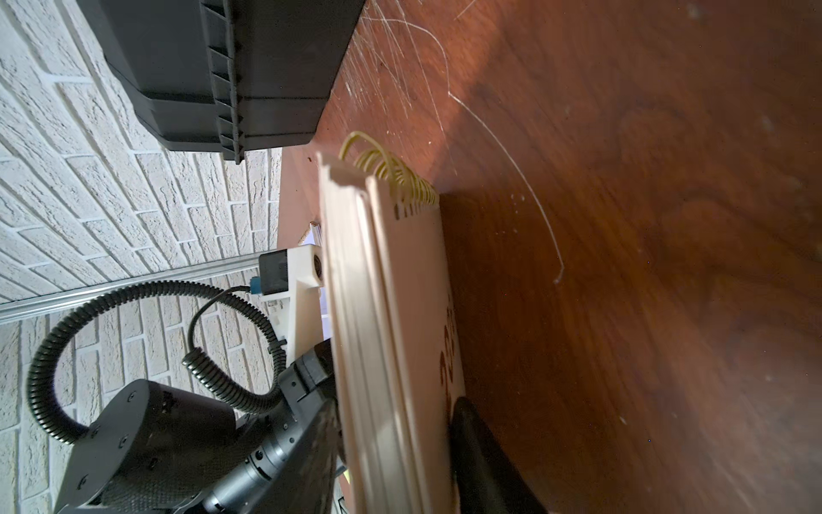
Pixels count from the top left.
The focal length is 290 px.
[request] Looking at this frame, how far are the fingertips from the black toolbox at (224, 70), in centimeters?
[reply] around 25.9 centimeters
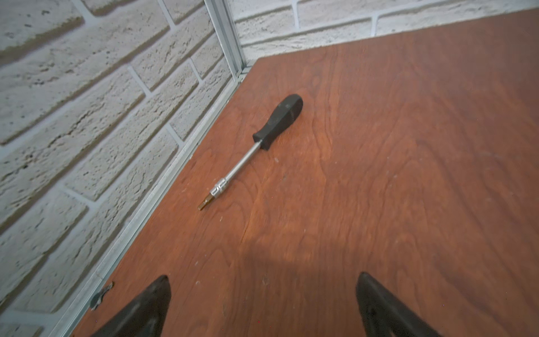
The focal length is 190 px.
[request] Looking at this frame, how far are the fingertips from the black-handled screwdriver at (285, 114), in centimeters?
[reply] around 18.9 centimeters
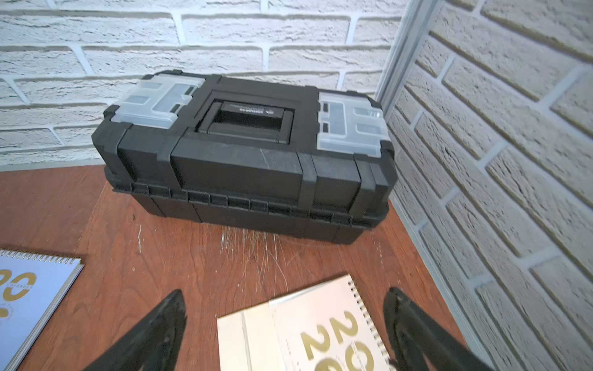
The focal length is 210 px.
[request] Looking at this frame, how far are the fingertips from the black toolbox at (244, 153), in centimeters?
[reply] around 18.6 centimeters
